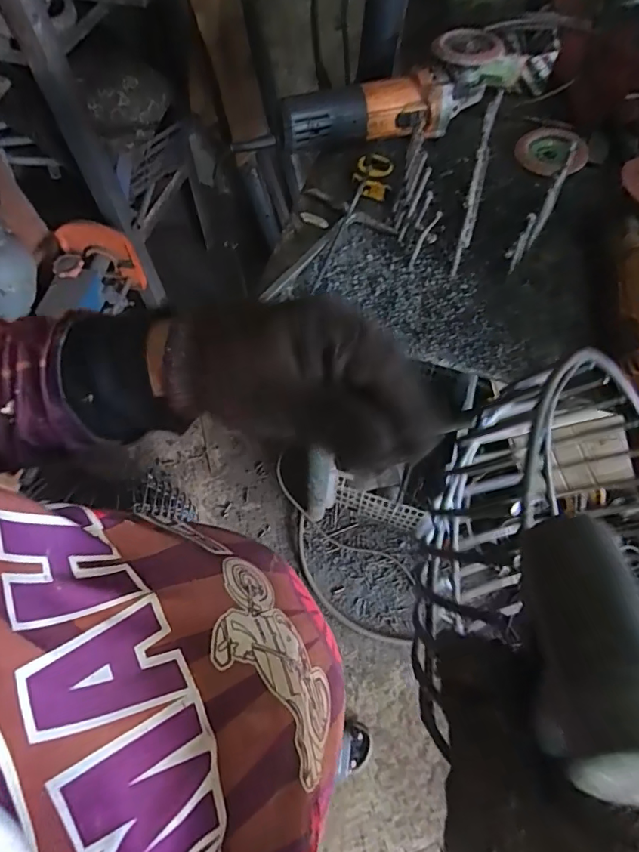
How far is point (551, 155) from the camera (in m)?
0.642
